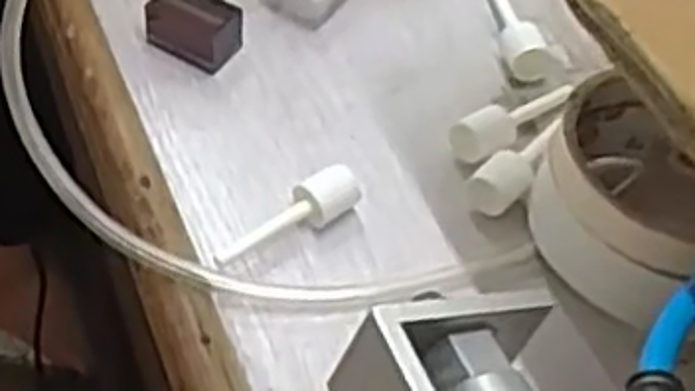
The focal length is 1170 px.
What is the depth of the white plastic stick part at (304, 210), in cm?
44.6
